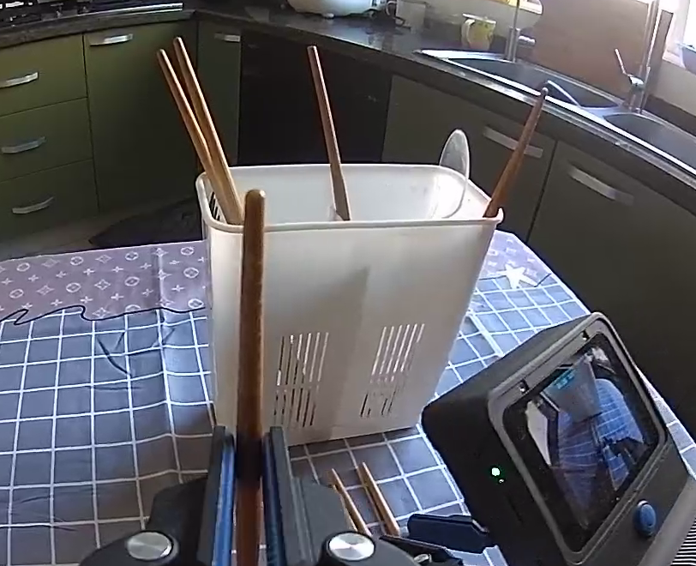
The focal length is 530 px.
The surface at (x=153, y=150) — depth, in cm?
173.2 cm

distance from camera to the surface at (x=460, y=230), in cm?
24.3 cm

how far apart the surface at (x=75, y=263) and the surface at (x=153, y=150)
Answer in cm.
144.0 cm

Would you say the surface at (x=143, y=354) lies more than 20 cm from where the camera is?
yes

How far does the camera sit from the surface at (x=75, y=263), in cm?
43.4 cm

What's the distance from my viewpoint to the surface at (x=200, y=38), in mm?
1579 mm

